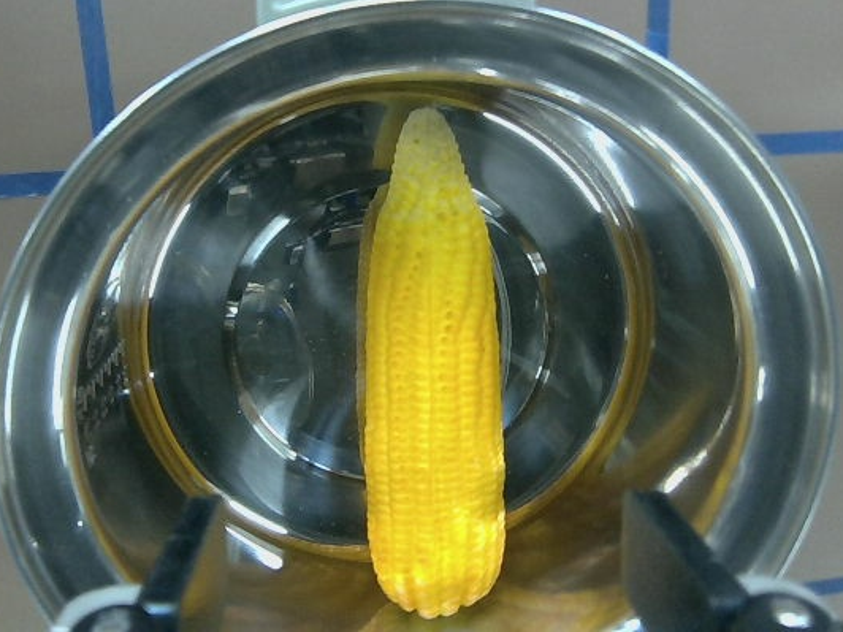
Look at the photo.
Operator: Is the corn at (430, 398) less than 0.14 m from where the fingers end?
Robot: Yes
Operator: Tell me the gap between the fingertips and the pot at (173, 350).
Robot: The distance separating the pot at (173, 350) from the fingertips is 0.151 m.
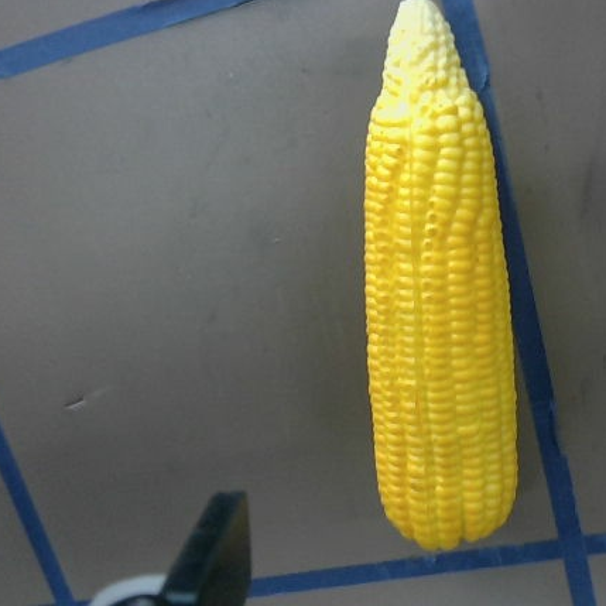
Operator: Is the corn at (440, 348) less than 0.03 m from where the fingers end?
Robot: No
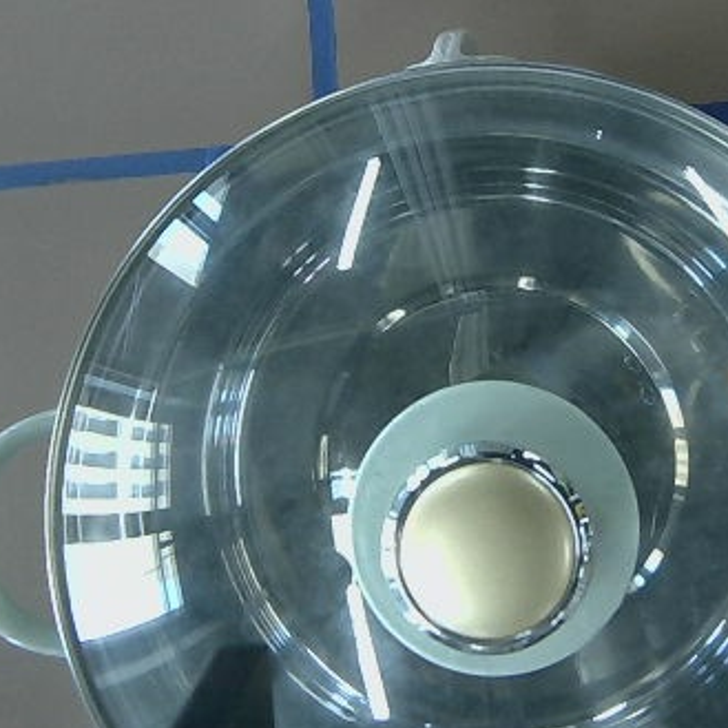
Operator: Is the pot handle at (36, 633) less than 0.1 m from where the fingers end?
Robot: No
